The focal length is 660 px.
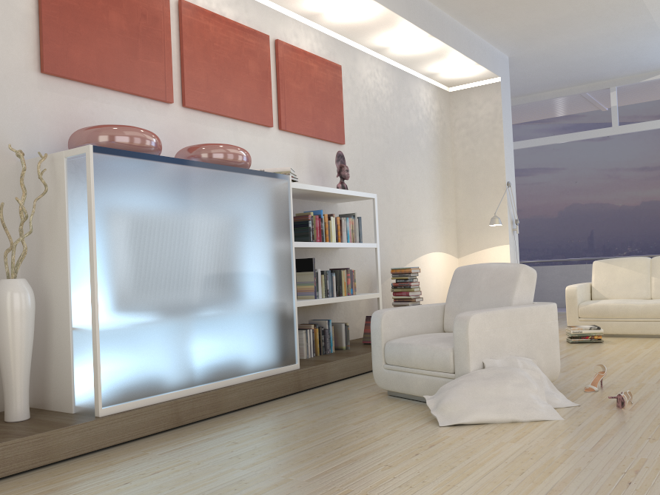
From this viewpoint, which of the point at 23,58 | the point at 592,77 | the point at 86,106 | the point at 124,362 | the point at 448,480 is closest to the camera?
the point at 448,480

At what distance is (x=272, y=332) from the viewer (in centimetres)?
448

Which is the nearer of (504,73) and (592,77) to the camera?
(504,73)

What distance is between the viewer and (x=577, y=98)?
1076cm

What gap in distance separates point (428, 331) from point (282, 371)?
42.2 inches

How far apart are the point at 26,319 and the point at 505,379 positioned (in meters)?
2.57

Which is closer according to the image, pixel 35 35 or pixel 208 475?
pixel 208 475

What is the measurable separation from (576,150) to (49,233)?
13747 mm

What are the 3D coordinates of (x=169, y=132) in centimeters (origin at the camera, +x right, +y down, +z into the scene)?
(-115, -82, 473)

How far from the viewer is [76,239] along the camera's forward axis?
3.46 metres

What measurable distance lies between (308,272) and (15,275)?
2.48 meters

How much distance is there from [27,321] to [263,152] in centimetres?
270

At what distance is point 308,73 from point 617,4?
3581 millimetres

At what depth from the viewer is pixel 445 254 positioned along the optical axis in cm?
839

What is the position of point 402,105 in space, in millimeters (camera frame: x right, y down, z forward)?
(843, -1658, 7669)

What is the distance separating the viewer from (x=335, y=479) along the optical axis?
2.68 m

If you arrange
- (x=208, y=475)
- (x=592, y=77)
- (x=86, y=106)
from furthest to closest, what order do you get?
(x=592, y=77), (x=86, y=106), (x=208, y=475)

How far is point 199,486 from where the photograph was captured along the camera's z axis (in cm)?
267

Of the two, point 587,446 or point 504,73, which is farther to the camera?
point 504,73

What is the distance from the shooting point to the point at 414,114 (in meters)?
7.92

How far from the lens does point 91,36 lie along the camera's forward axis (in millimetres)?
4189

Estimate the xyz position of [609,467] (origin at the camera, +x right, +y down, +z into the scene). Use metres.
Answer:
(1.14, 0.90, 2.66)

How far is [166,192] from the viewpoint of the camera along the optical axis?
3.79 meters
